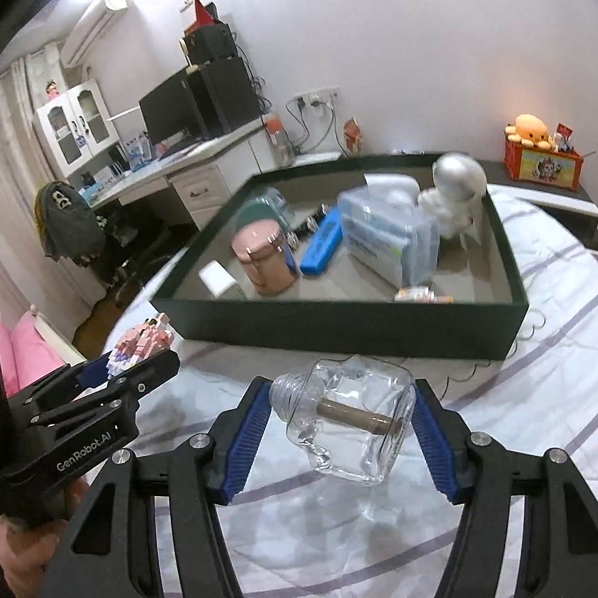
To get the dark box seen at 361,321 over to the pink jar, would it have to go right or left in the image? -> left
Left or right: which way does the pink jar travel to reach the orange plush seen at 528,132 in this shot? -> right
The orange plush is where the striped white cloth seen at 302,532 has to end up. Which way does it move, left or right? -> right
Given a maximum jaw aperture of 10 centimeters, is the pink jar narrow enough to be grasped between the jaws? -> Yes
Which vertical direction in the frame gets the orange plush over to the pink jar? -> down
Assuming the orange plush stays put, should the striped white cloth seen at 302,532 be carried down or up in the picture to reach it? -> up
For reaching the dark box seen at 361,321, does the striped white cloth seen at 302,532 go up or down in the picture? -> up
